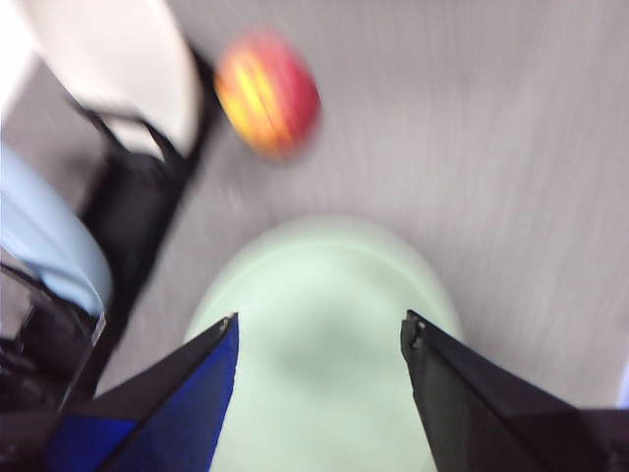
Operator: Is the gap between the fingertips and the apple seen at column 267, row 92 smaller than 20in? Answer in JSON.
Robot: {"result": true}
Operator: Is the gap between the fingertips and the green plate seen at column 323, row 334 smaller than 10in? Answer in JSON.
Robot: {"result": true}
